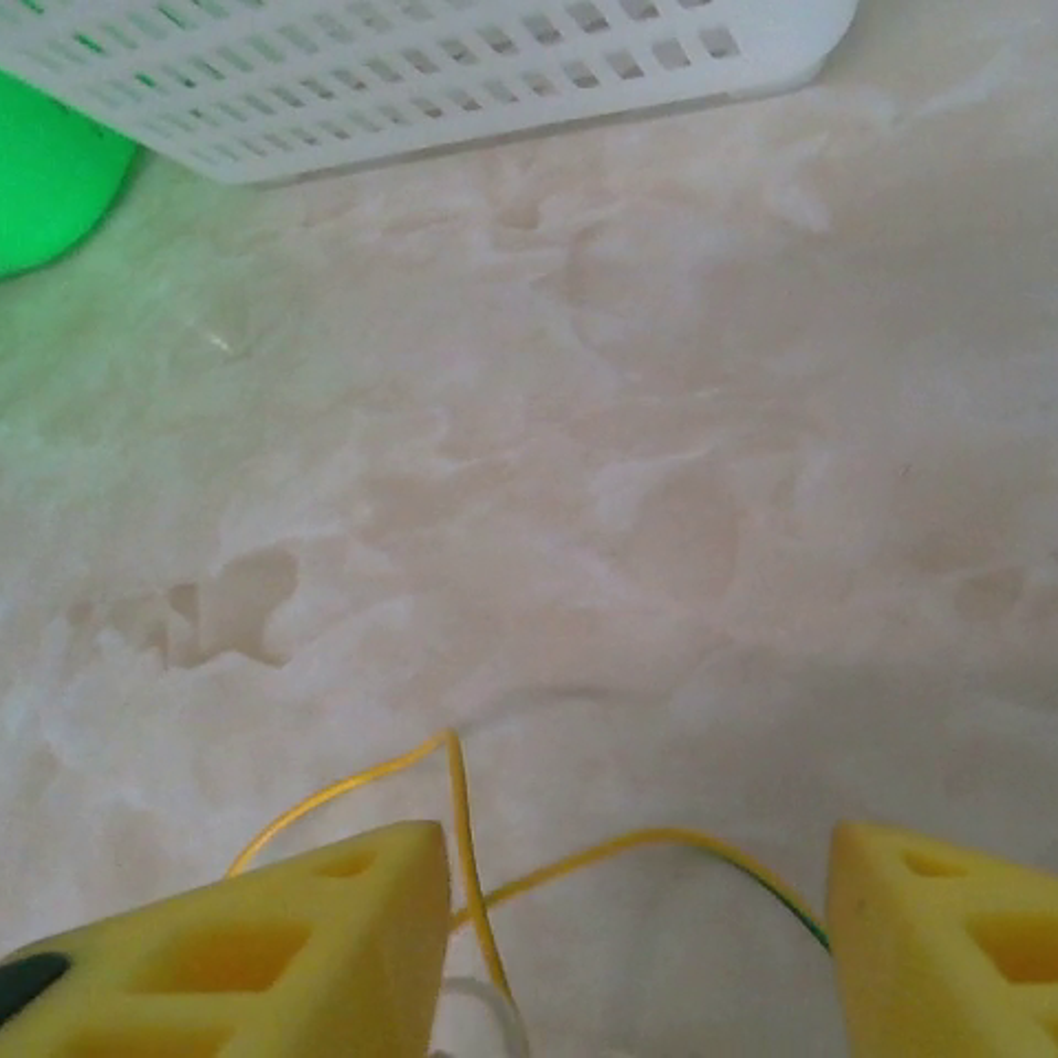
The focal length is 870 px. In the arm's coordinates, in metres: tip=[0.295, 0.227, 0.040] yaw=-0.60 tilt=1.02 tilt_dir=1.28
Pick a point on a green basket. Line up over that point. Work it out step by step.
Green basket: at (25, 170)
Where the gripper would land: (738, 895)
Offset right in the image ≈ -0.208 m
Offset up in the image ≈ 0.217 m
Image right, in the arm's axes = (cos(yaw), sin(yaw)) = (cos(-0.60), sin(-0.60)) = (0.825, -0.565)
Image up, in the arm's axes = (-sin(yaw), cos(yaw)) = (0.565, 0.825)
Move = offset right * image right + offset up * image up = -0.208 * (0.825, -0.565) + 0.217 * (0.565, 0.825) = (-0.049, 0.297) m
Goal = tip + move = (0.295, 0.227) + (-0.049, 0.297) = (0.246, 0.524) m
Length of the move = sqrt((-0.049)^2 + 0.297^2) = 0.301 m
Lined up before moving (within 0.02 m)? 0.301 >= 0.02, so no
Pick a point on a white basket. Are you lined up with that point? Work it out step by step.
White basket: at (250, 89)
Where the gripper would land: (738, 895)
Offset right in the image ≈ -0.091 m
Offset up in the image ≈ 0.173 m
Image right, in the arm's axes = (cos(yaw), sin(yaw)) = (cos(-0.60), sin(-0.60)) = (0.825, -0.565)
Image up, in the arm's axes = (-sin(yaw), cos(yaw)) = (0.565, 0.825)
Move = offset right * image right + offset up * image up = -0.091 * (0.825, -0.565) + 0.173 * (0.565, 0.825) = (0.023, 0.194) m
Goal = tip + move = (0.295, 0.227) + (0.023, 0.194) = (0.318, 0.421) m
Length of the move = sqrt(0.023^2 + 0.194^2) = 0.195 m
Lined up (within 0.02 m)? 0.195 >= 0.02, so no
